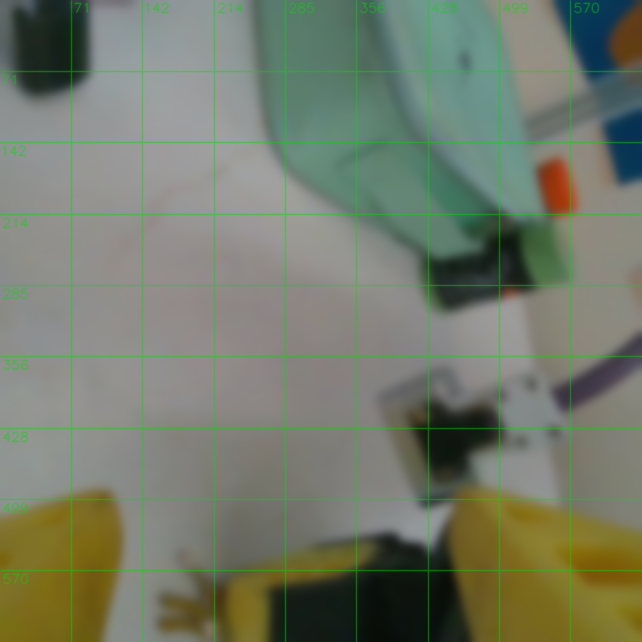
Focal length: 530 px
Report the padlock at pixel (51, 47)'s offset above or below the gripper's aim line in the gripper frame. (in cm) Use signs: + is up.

+7.6

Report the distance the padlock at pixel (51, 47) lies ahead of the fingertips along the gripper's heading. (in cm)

14.9

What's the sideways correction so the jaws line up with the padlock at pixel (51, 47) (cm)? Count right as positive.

-8.7

